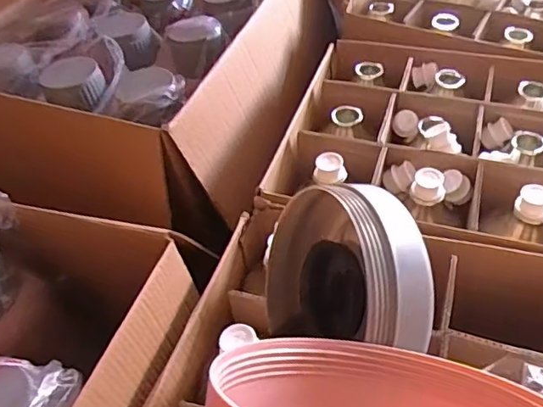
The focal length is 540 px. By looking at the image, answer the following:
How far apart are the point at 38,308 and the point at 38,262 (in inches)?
2.30

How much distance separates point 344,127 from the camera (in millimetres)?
859

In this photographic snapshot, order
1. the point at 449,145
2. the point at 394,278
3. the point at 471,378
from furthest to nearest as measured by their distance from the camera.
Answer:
the point at 449,145 → the point at 394,278 → the point at 471,378

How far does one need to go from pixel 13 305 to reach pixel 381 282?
20.02 inches

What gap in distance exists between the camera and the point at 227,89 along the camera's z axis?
2.831ft

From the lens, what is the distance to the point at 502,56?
91.0 centimetres

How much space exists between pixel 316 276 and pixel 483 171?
436 mm

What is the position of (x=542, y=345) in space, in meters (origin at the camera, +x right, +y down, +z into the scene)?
(0.363, 0.190, 0.687)

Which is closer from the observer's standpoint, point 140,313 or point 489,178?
point 140,313

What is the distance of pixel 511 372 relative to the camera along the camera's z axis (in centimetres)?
54.1

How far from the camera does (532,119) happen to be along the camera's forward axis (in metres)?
0.81

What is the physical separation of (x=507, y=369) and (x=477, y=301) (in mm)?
183

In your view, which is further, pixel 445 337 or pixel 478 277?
pixel 478 277

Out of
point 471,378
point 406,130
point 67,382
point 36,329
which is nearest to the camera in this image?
point 471,378

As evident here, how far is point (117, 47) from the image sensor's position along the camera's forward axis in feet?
3.00

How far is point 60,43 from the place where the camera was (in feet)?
3.08

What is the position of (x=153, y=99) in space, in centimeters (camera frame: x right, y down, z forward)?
(-16.9, -15.1, 80.3)

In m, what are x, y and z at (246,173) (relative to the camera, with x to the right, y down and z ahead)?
(-0.040, -0.052, 0.935)

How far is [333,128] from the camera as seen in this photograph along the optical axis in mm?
871

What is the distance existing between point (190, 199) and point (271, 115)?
0.26m

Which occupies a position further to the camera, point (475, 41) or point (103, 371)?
point (475, 41)

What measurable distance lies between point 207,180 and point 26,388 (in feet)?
1.33

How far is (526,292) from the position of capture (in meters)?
0.70
